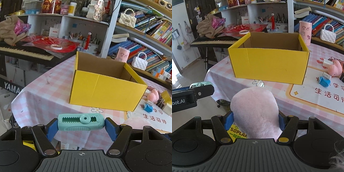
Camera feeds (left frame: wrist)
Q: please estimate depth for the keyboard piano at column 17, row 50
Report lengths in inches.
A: Around 25.6 inches.
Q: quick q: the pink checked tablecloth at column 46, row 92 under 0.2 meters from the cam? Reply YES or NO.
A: NO.
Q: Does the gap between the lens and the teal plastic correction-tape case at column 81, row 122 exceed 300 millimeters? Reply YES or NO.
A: NO.
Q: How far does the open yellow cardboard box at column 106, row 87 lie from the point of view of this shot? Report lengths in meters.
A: Around 0.314 meters.
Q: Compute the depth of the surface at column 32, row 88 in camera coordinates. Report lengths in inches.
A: Around 14.1 inches.
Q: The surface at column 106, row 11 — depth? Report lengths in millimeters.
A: Around 722 millimeters.
